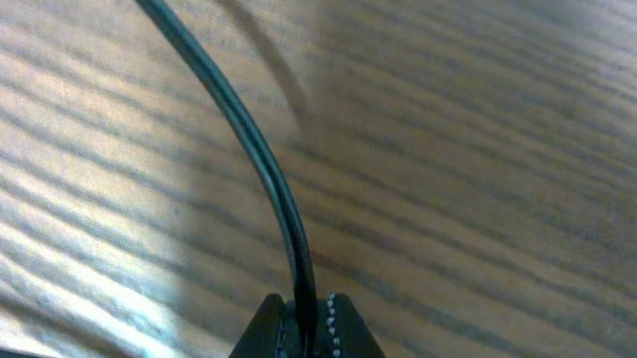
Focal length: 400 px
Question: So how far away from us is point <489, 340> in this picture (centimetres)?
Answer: 11.0 centimetres

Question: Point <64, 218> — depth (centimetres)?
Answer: 10.8 centimetres

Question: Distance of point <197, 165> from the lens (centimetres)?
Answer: 10.9 centimetres

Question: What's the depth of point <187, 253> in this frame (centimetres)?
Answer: 10.9 centimetres

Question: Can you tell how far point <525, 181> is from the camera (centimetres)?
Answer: 11.2 centimetres

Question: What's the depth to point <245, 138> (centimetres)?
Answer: 10.9 centimetres

